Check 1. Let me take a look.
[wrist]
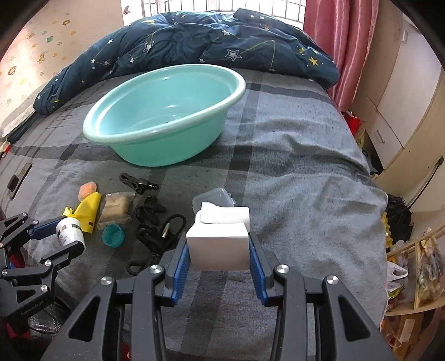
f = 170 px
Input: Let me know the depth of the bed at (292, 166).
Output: Close to 245 mm.
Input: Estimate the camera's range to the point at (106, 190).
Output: That's 230 mm.
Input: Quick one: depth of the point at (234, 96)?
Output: 184 mm from the camera.
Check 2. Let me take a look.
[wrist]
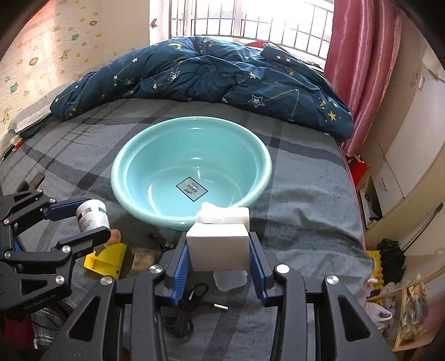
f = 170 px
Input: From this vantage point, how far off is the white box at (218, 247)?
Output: Approximately 103 mm.
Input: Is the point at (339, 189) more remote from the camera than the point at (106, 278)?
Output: Yes
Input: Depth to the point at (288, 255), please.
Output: About 254 mm.
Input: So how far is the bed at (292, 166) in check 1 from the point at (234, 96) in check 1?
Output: The distance is about 136 mm.
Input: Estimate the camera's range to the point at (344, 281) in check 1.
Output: Maybe 132 mm.
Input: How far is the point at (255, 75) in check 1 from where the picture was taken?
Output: The camera is 456 mm from the point at (255, 75) in check 1.
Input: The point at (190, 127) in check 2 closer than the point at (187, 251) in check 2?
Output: No
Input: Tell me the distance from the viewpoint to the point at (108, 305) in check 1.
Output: The depth is 48 mm.
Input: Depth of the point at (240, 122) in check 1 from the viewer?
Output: Maybe 303 mm.
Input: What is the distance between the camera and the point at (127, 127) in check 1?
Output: Roughly 301 mm.
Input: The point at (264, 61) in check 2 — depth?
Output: Roughly 531 mm from the viewpoint.
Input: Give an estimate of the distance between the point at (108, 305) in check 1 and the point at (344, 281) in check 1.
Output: approx 209 mm
